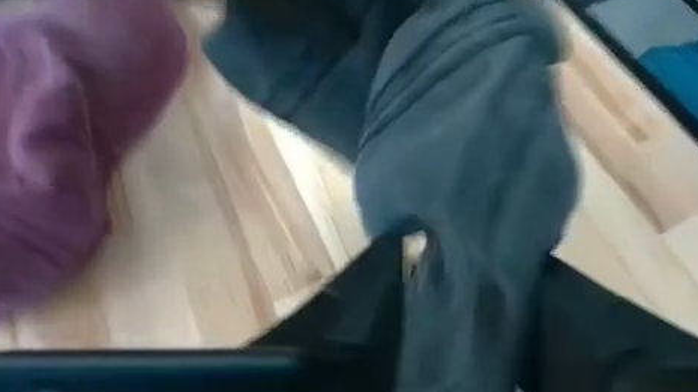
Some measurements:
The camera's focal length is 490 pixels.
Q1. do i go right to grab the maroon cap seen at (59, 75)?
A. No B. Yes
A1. A.

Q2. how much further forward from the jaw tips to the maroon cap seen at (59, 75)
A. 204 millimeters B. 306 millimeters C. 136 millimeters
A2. A.

